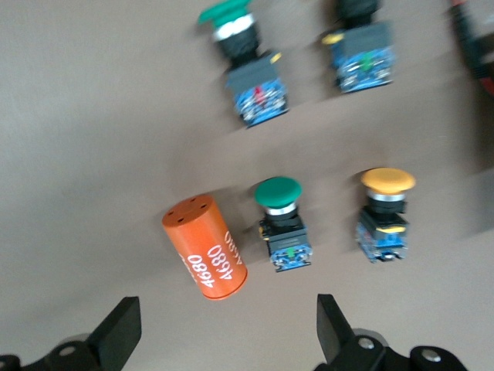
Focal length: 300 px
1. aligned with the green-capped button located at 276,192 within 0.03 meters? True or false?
False.
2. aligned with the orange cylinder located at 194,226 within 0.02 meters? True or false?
False.
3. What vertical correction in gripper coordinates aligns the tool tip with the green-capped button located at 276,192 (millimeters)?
52 millimeters up.
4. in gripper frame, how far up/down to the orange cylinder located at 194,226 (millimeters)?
29 millimeters up.
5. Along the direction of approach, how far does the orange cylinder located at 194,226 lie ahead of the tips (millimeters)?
Roughly 62 millimeters.
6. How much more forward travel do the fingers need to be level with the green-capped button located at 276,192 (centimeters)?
Roughly 7.9 centimeters.
